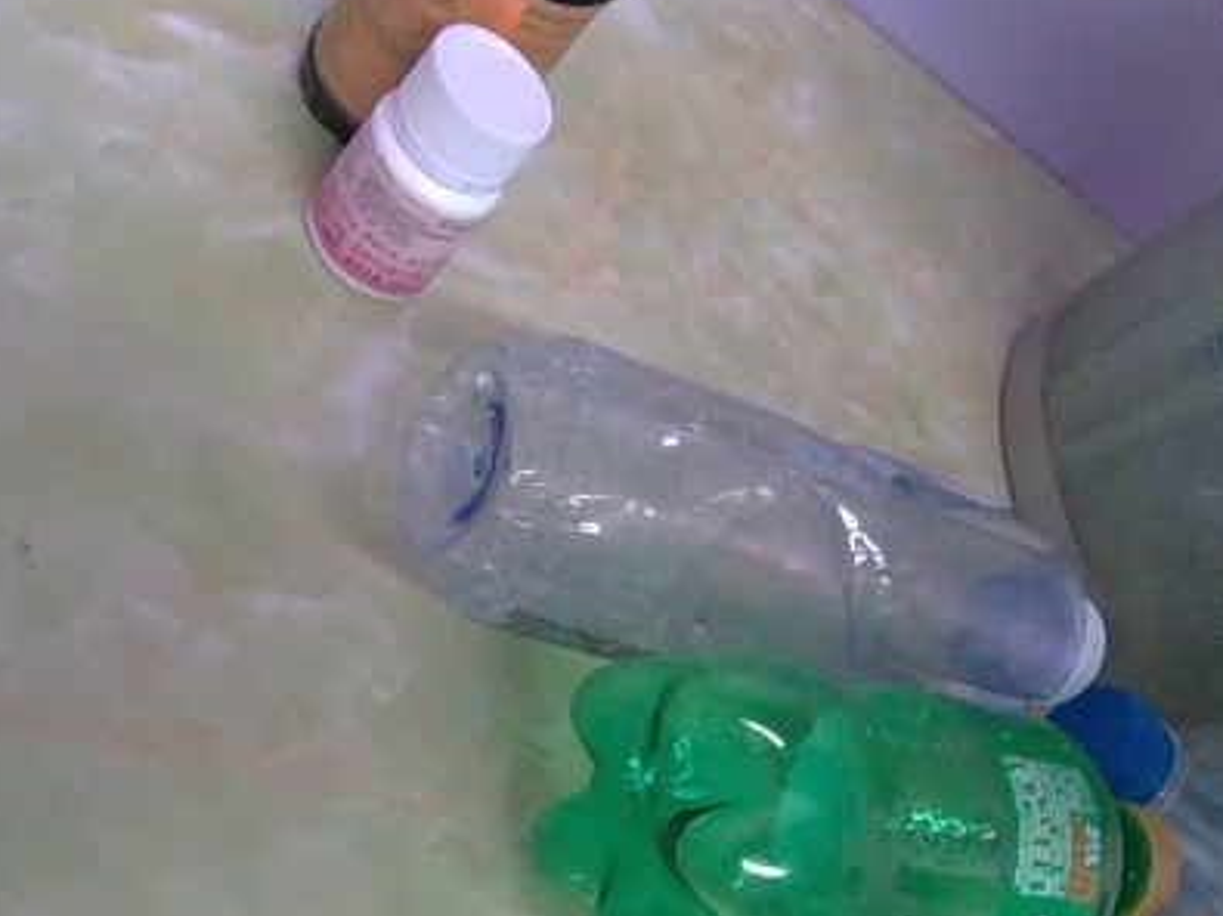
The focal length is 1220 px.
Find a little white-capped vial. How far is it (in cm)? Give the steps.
Pixel: (444, 140)
Edge pixels: (341, 274), (517, 54)
Apparent span = sqrt((517 - 341)**2 + (274 - 54)**2) = 282 px
Physical span ~ 5.4 cm
Distance from the camera = focal length * physical span / apparent span = 1220 * 5.4 / 282 = 23.4 cm
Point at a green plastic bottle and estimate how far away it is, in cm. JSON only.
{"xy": [775, 827], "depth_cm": 19.2}
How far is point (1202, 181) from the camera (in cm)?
55.1
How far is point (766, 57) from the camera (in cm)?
39.0
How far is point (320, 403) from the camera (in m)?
0.23
